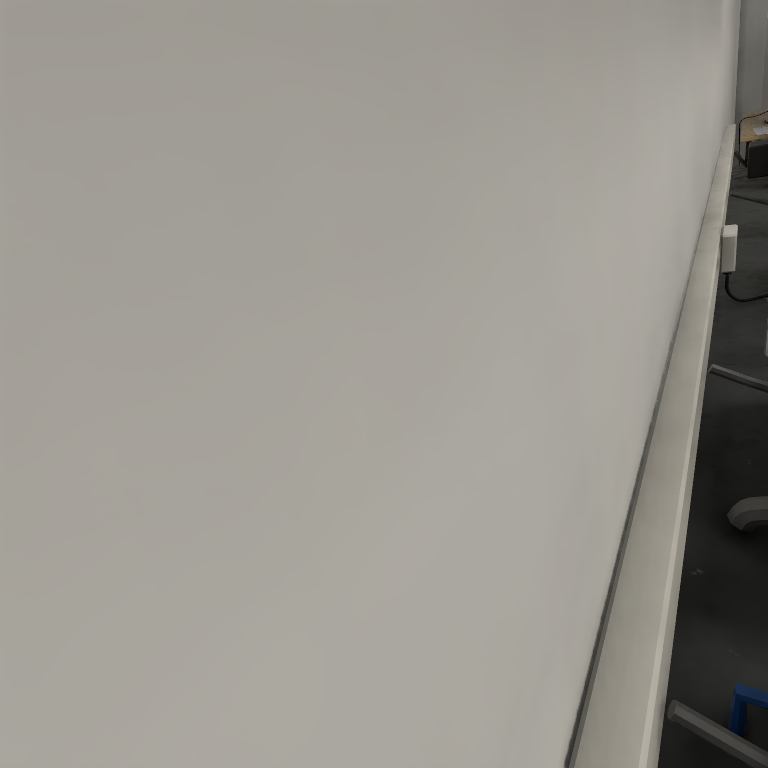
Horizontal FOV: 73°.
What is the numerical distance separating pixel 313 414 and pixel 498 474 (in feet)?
0.32

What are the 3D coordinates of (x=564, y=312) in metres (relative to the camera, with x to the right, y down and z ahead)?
(0.080, -0.032, 0.228)

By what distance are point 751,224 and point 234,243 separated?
1.71m

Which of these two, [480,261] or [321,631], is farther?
[480,261]

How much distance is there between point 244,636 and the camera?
0.268 ft

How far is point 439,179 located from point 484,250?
0.104 feet

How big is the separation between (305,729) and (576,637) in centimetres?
23.2

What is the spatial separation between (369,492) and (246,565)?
34mm

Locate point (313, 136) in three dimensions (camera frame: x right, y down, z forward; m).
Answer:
(-0.012, -0.043, 0.089)

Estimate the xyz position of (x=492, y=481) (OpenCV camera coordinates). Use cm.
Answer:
(3.5, 3.2, 16.7)

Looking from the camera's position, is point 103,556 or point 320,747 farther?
point 320,747

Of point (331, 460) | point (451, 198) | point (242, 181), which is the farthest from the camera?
point (451, 198)

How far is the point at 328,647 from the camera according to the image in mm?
100

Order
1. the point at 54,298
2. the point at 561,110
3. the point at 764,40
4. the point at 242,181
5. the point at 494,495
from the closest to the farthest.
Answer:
the point at 54,298 → the point at 242,181 → the point at 494,495 → the point at 561,110 → the point at 764,40

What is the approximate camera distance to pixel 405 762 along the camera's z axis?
12.8cm

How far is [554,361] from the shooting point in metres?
0.22

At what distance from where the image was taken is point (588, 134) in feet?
0.81

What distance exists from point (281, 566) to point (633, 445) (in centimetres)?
39.9

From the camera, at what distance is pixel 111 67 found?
0.06m

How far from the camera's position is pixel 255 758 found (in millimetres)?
85

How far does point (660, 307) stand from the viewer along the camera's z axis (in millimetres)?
529

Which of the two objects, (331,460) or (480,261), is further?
(480,261)

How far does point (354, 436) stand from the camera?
4.07 inches
